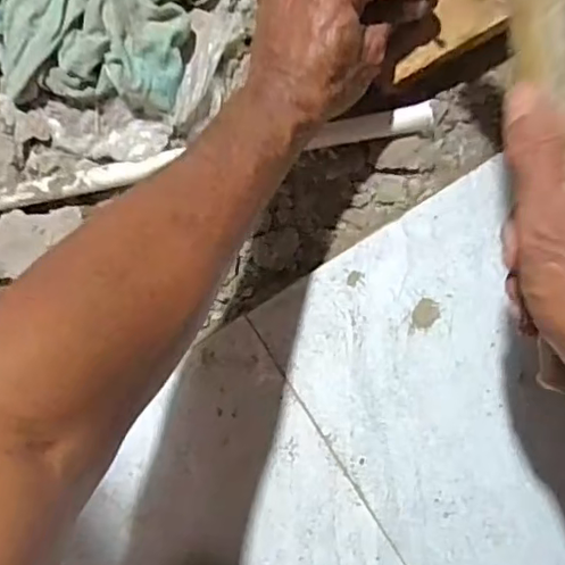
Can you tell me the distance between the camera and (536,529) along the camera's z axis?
472 millimetres

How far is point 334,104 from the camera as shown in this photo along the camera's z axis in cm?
42.0

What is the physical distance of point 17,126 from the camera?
54.1cm

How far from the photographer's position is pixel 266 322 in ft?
1.612

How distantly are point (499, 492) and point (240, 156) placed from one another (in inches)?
12.51

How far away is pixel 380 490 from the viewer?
1.578ft

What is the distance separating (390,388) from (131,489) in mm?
215

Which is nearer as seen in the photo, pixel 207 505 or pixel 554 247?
pixel 554 247

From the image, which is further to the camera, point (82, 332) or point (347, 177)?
point (347, 177)

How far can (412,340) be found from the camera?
0.484m

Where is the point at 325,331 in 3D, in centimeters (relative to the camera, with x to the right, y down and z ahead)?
(3.3, 3.8, 48.8)

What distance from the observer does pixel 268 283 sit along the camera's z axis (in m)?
0.519

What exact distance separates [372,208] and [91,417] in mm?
316

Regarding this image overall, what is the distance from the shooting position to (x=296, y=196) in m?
0.522

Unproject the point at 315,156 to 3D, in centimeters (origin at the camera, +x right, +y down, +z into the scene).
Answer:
(2.7, -9.5, 51.9)

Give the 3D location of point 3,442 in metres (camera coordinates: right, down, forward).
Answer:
(-0.095, 0.056, 0.225)

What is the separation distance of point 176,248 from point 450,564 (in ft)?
1.131

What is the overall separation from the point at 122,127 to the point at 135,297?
0.915ft

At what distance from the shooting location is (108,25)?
18.99 inches

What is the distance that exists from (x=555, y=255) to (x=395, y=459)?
27.0cm

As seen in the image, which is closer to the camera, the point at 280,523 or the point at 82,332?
the point at 82,332
